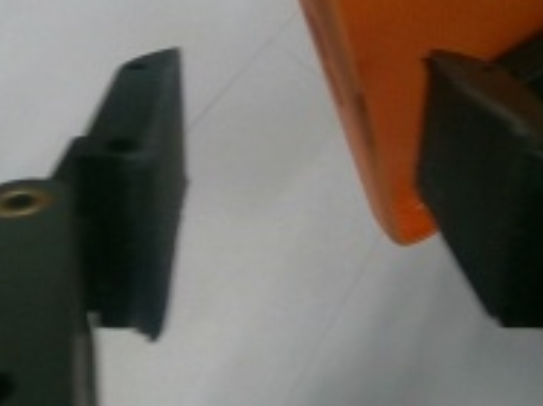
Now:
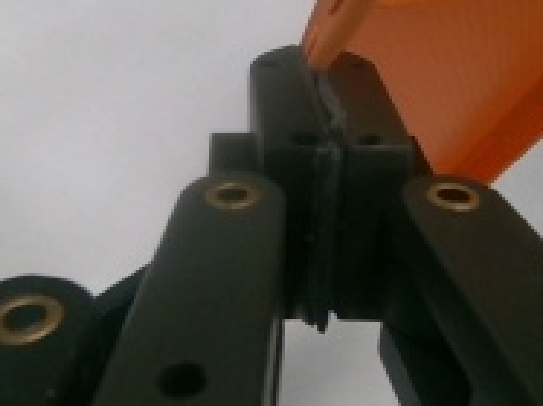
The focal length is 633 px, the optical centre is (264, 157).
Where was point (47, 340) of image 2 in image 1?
on the gripper
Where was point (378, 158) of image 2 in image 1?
on the gripper
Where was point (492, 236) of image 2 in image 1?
on the gripper
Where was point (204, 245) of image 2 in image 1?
on the gripper
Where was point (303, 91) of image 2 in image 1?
on the gripper
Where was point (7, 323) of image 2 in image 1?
on the gripper
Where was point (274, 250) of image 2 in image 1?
on the gripper
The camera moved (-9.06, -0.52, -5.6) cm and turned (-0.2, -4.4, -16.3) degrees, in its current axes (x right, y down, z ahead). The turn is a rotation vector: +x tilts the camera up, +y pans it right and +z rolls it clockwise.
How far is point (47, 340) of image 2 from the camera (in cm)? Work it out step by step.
Match in image 1: it moves with the camera, so can't triangulate
Estimated depth ≈ 6.1 cm
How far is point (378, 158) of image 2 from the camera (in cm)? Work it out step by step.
Match in image 1: it moves with the camera, so can't triangulate
Estimated depth ≈ 8.7 cm
